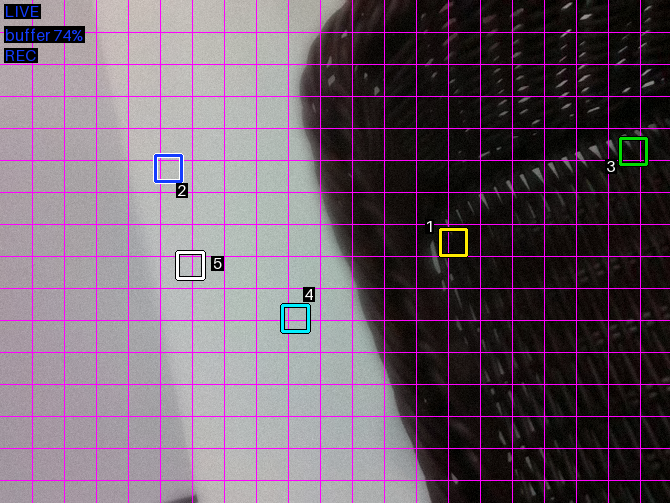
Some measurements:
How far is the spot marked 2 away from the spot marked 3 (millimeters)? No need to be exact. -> 289
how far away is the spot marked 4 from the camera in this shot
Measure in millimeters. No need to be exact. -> 373
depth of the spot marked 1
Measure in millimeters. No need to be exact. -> 341
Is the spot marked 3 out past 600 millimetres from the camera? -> No
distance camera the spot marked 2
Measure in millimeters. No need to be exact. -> 440
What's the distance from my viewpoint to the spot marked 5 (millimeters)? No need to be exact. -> 414
